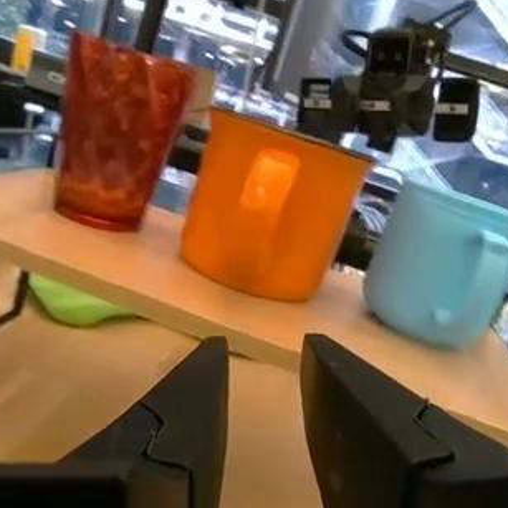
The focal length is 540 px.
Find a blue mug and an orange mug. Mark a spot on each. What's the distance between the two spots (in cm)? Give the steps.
Blue mug: pixel (452, 249), depth ≈ 30.5 cm
Orange mug: pixel (280, 181), depth ≈ 29.3 cm
Gap in the image plane ≈ 10.7 cm
Depth gap = 30.5 − 29.3 = 1.2 cm
Distance = √(gap in the image plane² + depth gap²) = √(10.7² + 1.2²) = 10.8 cm
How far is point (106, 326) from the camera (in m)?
0.555
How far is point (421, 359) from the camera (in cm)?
31.8
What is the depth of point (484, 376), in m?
0.322
